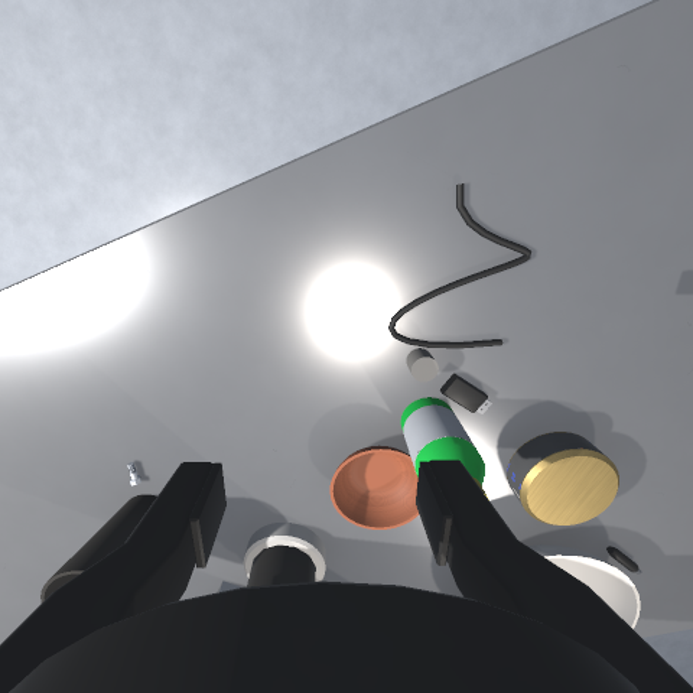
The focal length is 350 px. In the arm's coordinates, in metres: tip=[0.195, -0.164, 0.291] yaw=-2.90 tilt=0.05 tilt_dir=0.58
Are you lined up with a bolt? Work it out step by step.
Bolt: at (133, 474)
Where the gripper would land: (331, 309)
Offset right in the picture ≈ -0.202 m
Offset up in the picture ≈ -0.174 m
Picture right, in the arm's axes = (cos(yaw), sin(yaw)) = (cos(-2.90), sin(-2.90)) = (-0.971, -0.239)
Picture up, in the arm's axes = (-sin(yaw), cos(yaw)) = (0.239, -0.971)
Move = offset right × picture right + offset up × picture up = -0.202 × (-0.971, -0.239) + (-0.174) × (0.239, -0.971) = (0.155, 0.217) m
Goal = tip + move = (0.195, -0.164) + (0.155, 0.217) = (0.350, 0.053) m
Distance to move = √(0.155² + 0.217²) = 0.267 m
Lined up (within 0.02 m)? 0.267 ≥ 0.02, so no
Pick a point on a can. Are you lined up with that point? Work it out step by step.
Can: at (562, 478)
Where the gripper would land: (331, 309)
Offset right in the picture ≈ 0.204 m
Offset up in the picture ≈ -0.143 m
Picture right, in the arm's axes = (cos(yaw), sin(yaw)) = (cos(-2.90), sin(-2.90)) = (-0.971, -0.239)
Picture up, in the arm's axes = (-sin(yaw), cos(yaw)) = (0.239, -0.971)
Move = offset right × picture right + offset up × picture up = 0.204 × (-0.971, -0.239) + (-0.143) × (0.239, -0.971) = (-0.232, 0.090) m
Goal = tip + move = (0.195, -0.164) + (-0.232, 0.090) = (-0.037, -0.074) m
Distance to move = √((-0.232)² + 0.090²) = 0.249 m
Lined up (within 0.02 m)? 0.249 ≥ 0.02, so no
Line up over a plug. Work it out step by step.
Plug: at (465, 394)
Where the gripper would land: (331, 309)
Offset right in the picture ≈ 0.120 m
Offset up in the picture ≈ -0.075 m
Picture right, in the arm's axes = (cos(yaw), sin(yaw)) = (cos(-2.90), sin(-2.90)) = (-0.971, -0.239)
Picture up, in the arm's axes = (-sin(yaw), cos(yaw)) = (0.239, -0.971)
Move = offset right × picture right + offset up × picture up = 0.120 × (-0.971, -0.239) + (-0.075) × (0.239, -0.971) = (-0.134, 0.044) m
Goal = tip + move = (0.195, -0.164) + (-0.134, 0.044) = (0.061, -0.120) m
Distance to move = √((-0.134)² + 0.044²) = 0.141 m
Lined up already (within 0.02 m)? 0.141 ≥ 0.02, so no
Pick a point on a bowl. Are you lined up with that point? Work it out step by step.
Bowl: at (376, 488)
Where the gripper would land: (331, 309)
Offset right in the picture ≈ 0.047 m
Offset up in the picture ≈ -0.187 m
Picture right, in the arm's axes = (cos(yaw), sin(yaw)) = (cos(-2.90), sin(-2.90)) = (-0.971, -0.239)
Picture up, in the arm's axes = (-sin(yaw), cos(yaw)) = (0.239, -0.971)
Move = offset right × picture right + offset up × picture up = 0.047 × (-0.971, -0.239) + (-0.187) × (0.239, -0.971) = (-0.090, 0.170) m
Goal = tip + move = (0.195, -0.164) + (-0.090, 0.170) = (0.105, 0.006) m
Distance to move = √((-0.090)² + 0.170²) = 0.192 m
Lined up (within 0.02 m)? 0.192 ≥ 0.02, so no
